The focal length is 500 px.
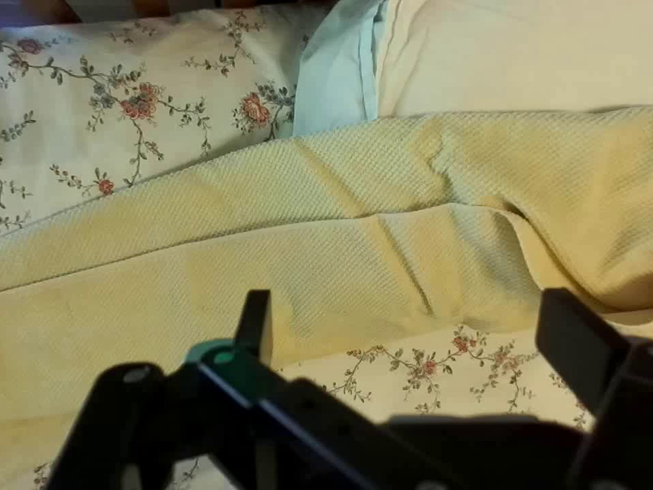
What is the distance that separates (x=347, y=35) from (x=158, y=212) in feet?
0.90

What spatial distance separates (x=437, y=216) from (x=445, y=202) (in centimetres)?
1.6

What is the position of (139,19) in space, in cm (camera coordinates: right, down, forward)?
(-21.0, -25.3, 55.5)

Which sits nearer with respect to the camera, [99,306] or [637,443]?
[637,443]

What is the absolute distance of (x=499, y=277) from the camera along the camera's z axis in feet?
1.62

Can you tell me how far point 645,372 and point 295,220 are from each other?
441mm

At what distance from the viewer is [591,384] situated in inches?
5.22

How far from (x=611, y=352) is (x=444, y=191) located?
1.196 ft

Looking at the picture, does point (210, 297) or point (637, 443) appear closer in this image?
point (637, 443)

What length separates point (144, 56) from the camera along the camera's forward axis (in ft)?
1.81

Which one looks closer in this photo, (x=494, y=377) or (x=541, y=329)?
(x=541, y=329)

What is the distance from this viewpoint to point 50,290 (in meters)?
0.55

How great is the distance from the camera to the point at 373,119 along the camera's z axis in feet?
1.58

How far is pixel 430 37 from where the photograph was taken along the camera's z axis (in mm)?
455

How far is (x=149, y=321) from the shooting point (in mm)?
566

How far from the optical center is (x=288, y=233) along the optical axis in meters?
0.54

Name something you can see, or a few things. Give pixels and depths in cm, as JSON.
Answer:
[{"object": "towel", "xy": [202, 272], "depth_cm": 56.2}]

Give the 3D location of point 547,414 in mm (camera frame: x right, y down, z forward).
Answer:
(301, 231, 687)
